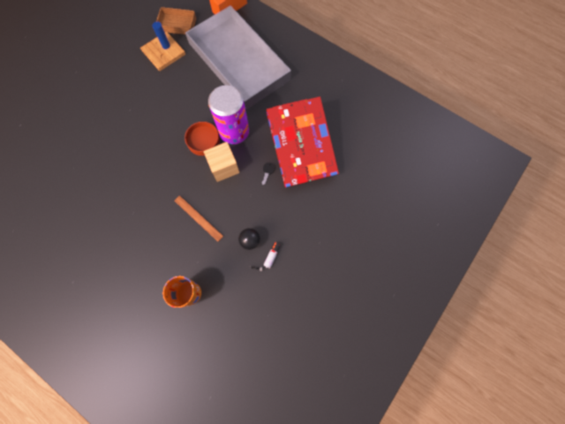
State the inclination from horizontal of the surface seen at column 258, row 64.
0 degrees
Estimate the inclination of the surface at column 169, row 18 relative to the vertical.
89 degrees
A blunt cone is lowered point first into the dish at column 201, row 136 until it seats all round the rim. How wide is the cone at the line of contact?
7cm
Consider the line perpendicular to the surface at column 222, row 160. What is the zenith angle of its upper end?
0 degrees
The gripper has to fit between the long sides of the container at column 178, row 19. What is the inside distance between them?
5cm
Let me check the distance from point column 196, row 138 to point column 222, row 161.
11cm
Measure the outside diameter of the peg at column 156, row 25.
2cm
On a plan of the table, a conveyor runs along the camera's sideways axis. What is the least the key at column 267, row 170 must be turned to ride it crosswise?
21 degrees
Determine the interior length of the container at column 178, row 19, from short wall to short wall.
8cm
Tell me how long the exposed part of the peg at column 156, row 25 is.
6cm
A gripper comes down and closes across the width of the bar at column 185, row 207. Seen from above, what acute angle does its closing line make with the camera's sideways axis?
47 degrees
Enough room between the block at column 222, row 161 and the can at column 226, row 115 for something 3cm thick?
no
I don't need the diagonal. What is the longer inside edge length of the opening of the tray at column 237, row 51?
23cm
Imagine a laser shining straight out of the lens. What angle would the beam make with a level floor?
74 degrees
